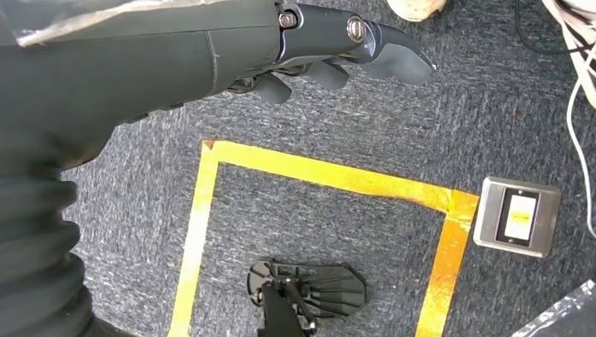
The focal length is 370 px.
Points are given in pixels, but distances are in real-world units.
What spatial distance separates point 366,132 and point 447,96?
5.57 inches

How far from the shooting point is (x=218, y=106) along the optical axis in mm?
718

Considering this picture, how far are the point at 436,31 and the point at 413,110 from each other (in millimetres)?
131

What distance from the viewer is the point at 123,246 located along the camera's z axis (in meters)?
0.811

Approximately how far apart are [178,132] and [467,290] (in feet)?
1.975

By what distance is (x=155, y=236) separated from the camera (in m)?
0.782

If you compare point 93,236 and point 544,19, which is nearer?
point 544,19

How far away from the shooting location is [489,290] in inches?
22.27

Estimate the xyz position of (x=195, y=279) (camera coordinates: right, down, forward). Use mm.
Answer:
(-205, 222, 756)

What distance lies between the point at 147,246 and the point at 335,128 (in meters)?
0.470

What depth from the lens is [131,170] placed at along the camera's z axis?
0.792 meters

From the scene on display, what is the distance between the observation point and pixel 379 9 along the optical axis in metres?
0.608

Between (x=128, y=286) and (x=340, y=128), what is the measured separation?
570 millimetres

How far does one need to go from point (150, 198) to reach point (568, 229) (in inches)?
29.64

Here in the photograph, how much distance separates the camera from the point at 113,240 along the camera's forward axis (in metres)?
0.819

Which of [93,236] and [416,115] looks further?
[93,236]

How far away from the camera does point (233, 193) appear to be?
0.716 m

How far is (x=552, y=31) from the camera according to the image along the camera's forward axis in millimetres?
521

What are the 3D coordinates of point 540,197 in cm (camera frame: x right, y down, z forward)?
(36.7, 4.4, 53.2)

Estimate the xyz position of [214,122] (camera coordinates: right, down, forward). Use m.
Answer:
(-0.159, -0.089, 0.722)

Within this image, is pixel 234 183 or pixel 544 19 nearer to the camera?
pixel 544 19
